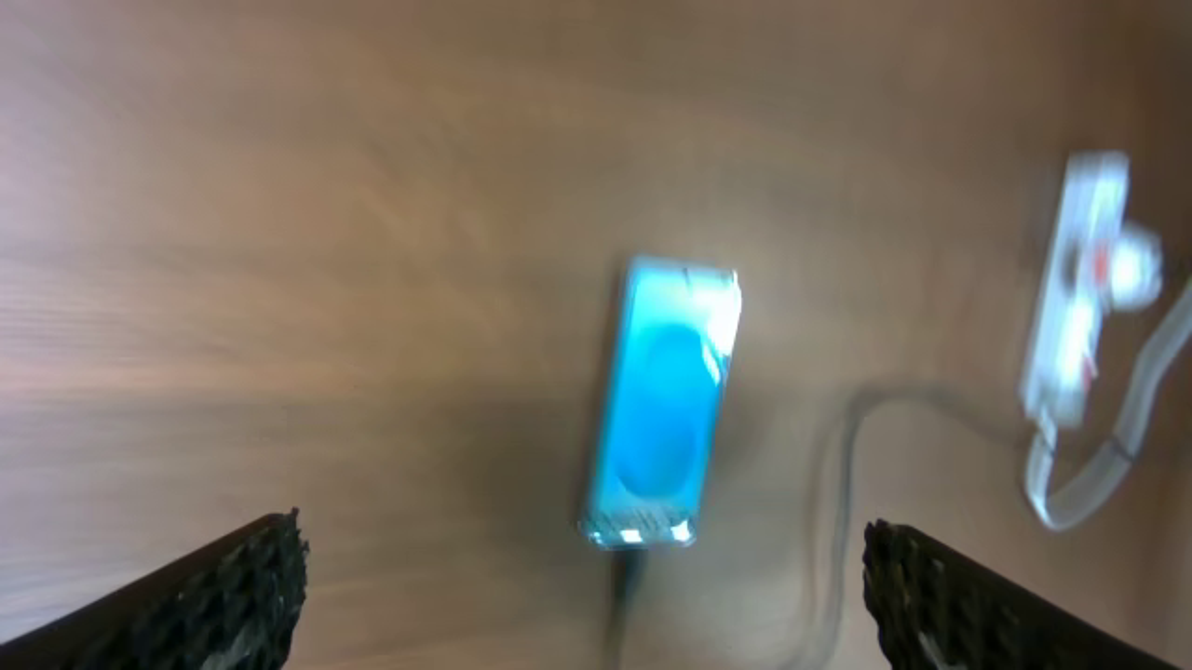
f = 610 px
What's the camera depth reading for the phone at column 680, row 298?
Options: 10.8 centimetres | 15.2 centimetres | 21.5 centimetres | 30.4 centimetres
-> 30.4 centimetres
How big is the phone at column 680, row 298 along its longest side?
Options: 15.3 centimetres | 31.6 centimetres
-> 15.3 centimetres
